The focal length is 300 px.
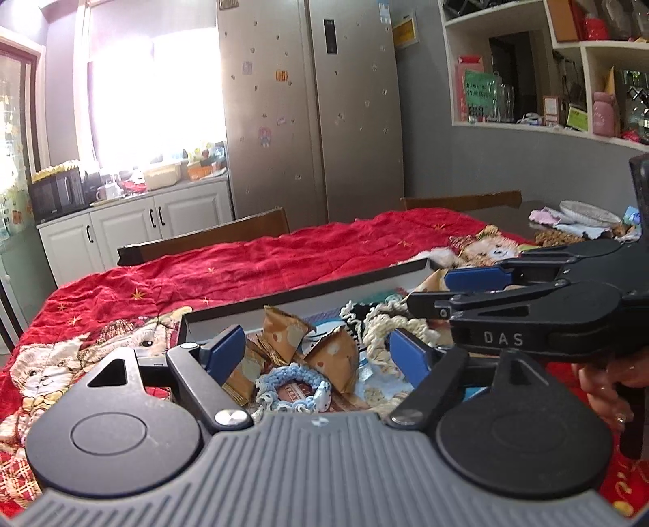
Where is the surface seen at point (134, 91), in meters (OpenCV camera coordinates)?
(-1.345, -1.199, 1.630)

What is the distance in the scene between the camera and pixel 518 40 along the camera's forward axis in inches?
57.09

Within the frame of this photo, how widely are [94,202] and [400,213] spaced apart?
1839 mm

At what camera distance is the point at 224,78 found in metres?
1.136

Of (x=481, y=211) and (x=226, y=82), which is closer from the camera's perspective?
(x=481, y=211)

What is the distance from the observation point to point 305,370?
0.820 ft

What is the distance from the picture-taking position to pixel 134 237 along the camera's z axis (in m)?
1.555

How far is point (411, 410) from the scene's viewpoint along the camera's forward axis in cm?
6.3

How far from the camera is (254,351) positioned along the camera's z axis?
0.843 ft

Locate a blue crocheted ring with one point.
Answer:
(292,385)

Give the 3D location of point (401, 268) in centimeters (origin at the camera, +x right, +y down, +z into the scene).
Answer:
(10.4, 1.3, 38.3)

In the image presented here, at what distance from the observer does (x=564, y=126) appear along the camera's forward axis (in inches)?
29.28

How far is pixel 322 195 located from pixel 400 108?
2.302ft

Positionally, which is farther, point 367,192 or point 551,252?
point 367,192

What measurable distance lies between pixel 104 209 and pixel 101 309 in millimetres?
1464

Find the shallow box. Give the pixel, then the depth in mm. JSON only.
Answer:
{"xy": [284, 298], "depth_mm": 339}

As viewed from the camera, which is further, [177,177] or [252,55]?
[177,177]

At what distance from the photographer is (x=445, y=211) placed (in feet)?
2.271

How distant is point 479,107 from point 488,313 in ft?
4.263
